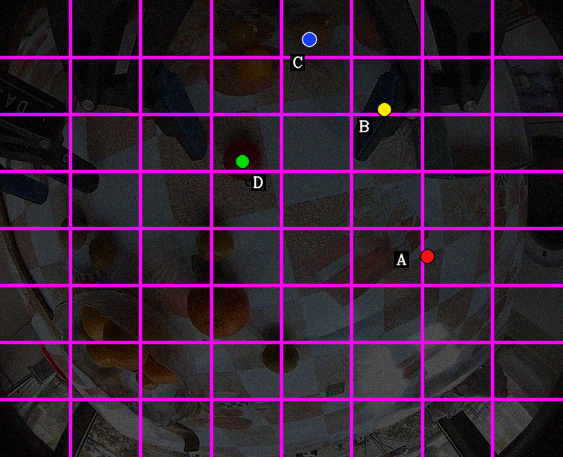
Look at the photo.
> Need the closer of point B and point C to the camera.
Point B
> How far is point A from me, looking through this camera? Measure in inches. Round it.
6in
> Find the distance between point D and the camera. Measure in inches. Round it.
4in
